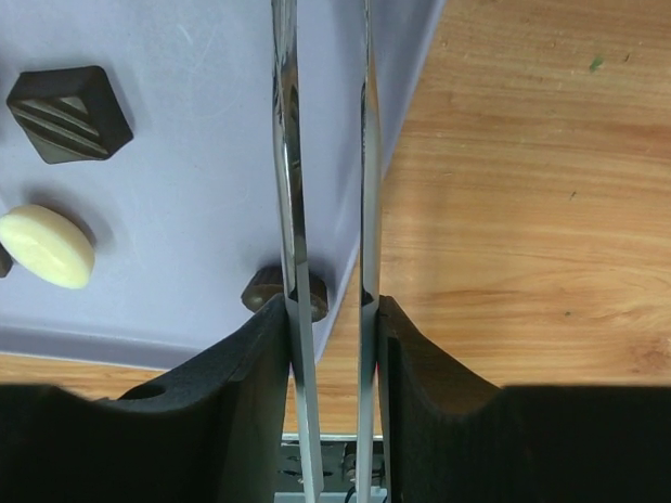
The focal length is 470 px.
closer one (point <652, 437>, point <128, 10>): Point <652, 437>
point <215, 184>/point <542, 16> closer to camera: Point <542, 16>
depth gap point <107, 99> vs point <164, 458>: 9.6 centimeters
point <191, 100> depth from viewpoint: 15.2 centimeters
